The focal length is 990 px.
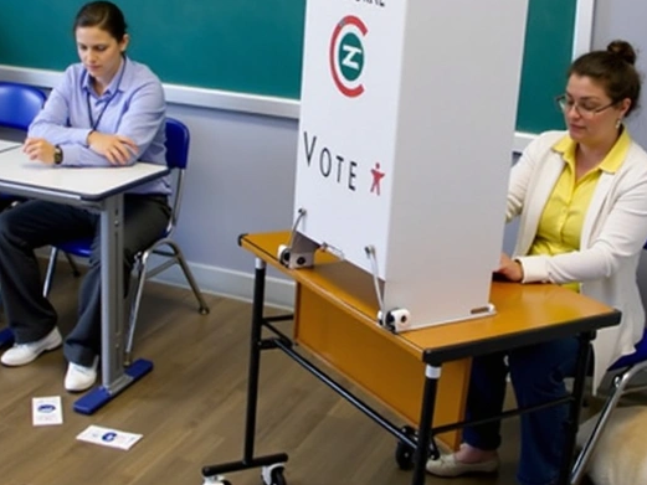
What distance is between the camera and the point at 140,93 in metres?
3.26

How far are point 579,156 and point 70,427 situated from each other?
166 centimetres

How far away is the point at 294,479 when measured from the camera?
9.03 ft

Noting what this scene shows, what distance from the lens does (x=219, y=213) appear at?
395cm

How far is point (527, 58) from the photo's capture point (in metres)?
3.26

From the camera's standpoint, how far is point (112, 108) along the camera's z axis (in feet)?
10.9

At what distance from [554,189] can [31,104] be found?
2.18 meters

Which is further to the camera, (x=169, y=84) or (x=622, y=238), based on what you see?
(x=169, y=84)

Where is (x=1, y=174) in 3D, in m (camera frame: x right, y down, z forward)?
(-0.98, -0.21, 3.02)

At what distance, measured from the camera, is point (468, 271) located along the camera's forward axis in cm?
196

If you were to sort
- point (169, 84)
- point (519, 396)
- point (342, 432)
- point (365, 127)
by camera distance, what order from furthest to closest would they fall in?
point (169, 84) → point (342, 432) → point (519, 396) → point (365, 127)

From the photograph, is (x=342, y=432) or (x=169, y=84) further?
(x=169, y=84)

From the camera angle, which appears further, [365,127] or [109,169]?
[109,169]

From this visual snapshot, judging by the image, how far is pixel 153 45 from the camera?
12.6ft

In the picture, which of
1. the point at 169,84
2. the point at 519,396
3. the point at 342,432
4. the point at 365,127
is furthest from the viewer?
the point at 169,84

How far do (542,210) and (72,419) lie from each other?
1522mm

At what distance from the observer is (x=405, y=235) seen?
73.4 inches

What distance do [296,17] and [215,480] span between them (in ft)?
5.81

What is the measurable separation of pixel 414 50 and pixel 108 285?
159cm

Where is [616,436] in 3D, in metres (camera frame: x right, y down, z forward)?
(0.81, 0.53, 2.71)

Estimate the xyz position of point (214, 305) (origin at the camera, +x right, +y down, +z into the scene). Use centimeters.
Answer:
(-43, 25, 391)

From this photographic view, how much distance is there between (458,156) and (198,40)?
2.12 meters

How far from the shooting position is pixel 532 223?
104 inches
